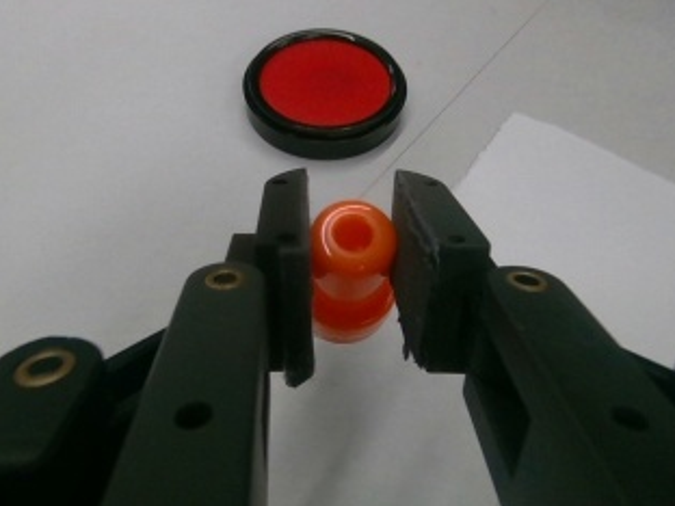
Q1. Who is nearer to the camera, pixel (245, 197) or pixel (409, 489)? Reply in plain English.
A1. Pixel (409, 489), it seems.

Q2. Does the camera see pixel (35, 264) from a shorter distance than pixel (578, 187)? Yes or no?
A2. yes

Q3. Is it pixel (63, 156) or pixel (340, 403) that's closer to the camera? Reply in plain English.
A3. Pixel (340, 403) is in front.

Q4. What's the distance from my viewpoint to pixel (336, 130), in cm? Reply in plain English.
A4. 18.2 centimetres from the camera.

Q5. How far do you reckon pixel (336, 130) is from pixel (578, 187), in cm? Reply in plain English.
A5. Estimated: 10.0 centimetres.

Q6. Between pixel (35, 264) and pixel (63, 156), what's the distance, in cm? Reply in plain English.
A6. ~5.0 centimetres

